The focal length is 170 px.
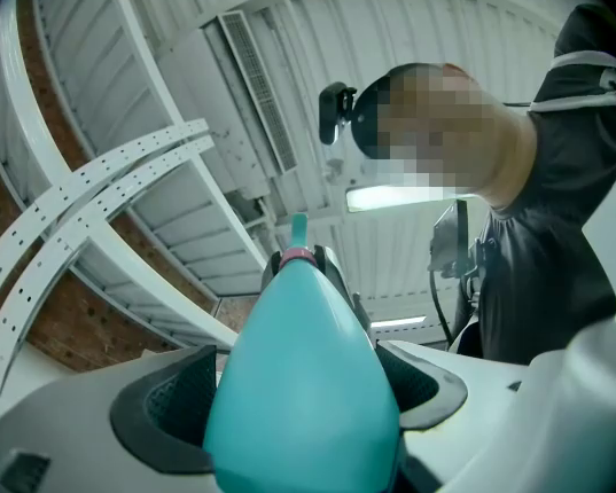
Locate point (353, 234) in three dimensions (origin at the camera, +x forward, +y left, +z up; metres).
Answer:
(2.069, -0.551, 0.147)

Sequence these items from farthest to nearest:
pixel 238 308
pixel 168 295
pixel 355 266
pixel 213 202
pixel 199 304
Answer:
pixel 355 266
pixel 238 308
pixel 199 304
pixel 213 202
pixel 168 295

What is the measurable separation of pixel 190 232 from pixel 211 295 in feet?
2.005

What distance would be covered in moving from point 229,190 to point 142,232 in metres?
0.774

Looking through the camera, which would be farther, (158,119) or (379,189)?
(379,189)

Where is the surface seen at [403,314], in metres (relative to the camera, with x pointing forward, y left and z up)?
(3.260, -2.010, -1.395)

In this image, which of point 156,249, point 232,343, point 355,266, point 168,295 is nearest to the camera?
point 168,295

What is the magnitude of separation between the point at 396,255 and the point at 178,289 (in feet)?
7.999

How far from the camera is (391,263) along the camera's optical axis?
2344mm

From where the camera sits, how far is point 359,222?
1950 millimetres

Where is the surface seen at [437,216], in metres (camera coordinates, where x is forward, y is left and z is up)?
(1.780, -1.501, 0.369)

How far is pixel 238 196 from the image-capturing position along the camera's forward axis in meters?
1.499

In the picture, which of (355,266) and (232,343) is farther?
(355,266)

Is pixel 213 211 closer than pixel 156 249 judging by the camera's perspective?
Yes

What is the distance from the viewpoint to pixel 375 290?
9.281ft

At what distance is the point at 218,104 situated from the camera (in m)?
0.929

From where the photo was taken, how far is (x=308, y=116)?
125.5 cm

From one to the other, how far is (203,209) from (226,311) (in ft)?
3.587

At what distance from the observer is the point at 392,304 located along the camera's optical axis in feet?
9.897

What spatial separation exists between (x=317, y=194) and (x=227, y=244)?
1162mm

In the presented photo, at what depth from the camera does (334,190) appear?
170.9 centimetres

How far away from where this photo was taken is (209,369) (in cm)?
7.6

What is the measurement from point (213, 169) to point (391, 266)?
2.453 meters
